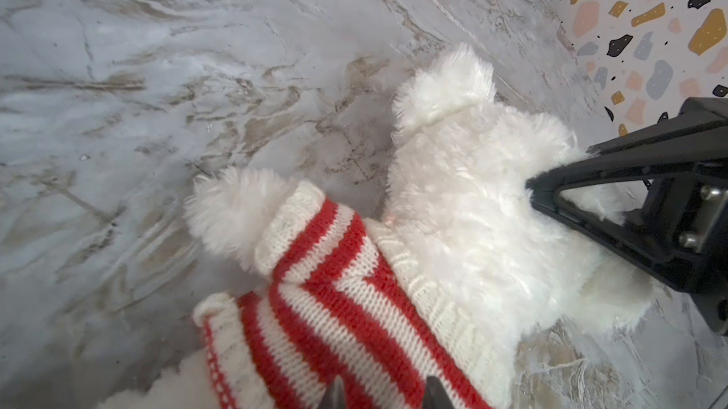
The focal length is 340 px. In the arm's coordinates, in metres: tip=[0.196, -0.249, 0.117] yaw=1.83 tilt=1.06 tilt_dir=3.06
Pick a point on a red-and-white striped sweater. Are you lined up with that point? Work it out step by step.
Red-and-white striped sweater: at (351, 317)
Going straight down, the gripper lands at: (275, 407)
Error right in the image ≈ 0.001 m
Error up in the image ≈ 0.027 m
Image right, in the arm's axes = (cos(yaw), sin(yaw)) = (cos(1.83), sin(1.83)) = (-0.256, 0.967)
Image up, in the arm's axes = (-sin(yaw), cos(yaw)) = (-0.967, -0.256)
Move = error right * image right + error up * image up = 0.001 * (-0.256, 0.967) + 0.027 * (-0.967, -0.256) = (-0.026, -0.006) m
New position = tip + move = (0.196, -0.249) + (-0.026, -0.006) = (0.170, -0.255) m
Distance to move = sqrt((-0.026)^2 + (-0.006)^2) = 0.027 m
Lined up (within 0.02 m)? 0.027 >= 0.02, so no
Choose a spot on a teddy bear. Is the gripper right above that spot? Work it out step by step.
Teddy bear: at (414, 295)
Going straight down, the gripper lands at: (275, 407)
Error right in the image ≈ 0.025 m
Error up in the image ≈ 0.036 m
Image right, in the arm's axes = (cos(yaw), sin(yaw)) = (cos(1.83), sin(1.83)) = (-0.256, 0.967)
Image up, in the arm's axes = (-sin(yaw), cos(yaw)) = (-0.967, -0.256)
Move = error right * image right + error up * image up = 0.025 * (-0.256, 0.967) + 0.036 * (-0.967, -0.256) = (-0.041, 0.015) m
New position = tip + move = (0.196, -0.249) + (-0.041, 0.015) = (0.155, -0.234) m
Distance to move = sqrt((-0.041)^2 + 0.015^2) = 0.044 m
Lined up (within 0.02 m)? 0.044 >= 0.02, so no
